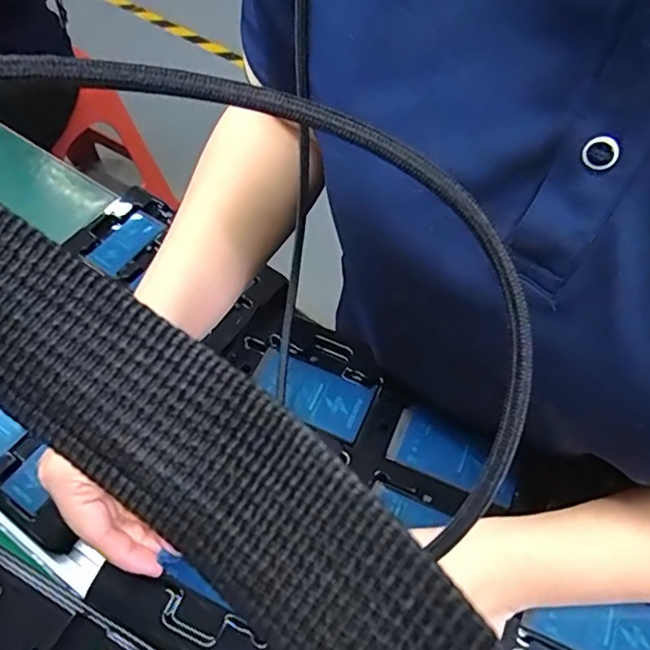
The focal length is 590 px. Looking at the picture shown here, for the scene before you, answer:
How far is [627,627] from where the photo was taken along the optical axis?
34.0 cm

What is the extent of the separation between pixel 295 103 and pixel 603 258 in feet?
0.457

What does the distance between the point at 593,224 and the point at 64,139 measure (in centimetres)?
112.7

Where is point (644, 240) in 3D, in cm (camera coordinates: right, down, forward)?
(11.2, -3.0, 20.8)

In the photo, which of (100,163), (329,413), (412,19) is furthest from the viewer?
(100,163)

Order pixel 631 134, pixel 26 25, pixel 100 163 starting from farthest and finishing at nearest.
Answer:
pixel 100 163 → pixel 26 25 → pixel 631 134

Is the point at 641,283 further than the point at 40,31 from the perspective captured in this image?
No

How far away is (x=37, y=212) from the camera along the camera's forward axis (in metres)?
1.111

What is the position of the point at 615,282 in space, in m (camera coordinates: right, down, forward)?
(0.108, -0.016, 0.219)

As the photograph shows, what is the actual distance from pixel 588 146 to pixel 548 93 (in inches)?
0.99

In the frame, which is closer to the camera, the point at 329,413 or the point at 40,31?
the point at 329,413

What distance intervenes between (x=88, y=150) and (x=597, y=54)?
62.14 inches

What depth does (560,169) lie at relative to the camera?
217 mm

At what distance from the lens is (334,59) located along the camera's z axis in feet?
0.879

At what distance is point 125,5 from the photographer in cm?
190.7

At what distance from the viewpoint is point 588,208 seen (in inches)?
8.48

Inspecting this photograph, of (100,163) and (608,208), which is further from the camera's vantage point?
(100,163)

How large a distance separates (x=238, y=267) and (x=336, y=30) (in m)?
0.167

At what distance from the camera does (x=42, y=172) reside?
1.087 metres

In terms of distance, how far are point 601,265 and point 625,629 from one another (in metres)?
0.242

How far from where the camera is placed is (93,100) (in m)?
1.137

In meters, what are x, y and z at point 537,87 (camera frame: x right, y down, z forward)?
(0.077, -0.087, 0.215)

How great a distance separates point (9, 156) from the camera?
1012mm
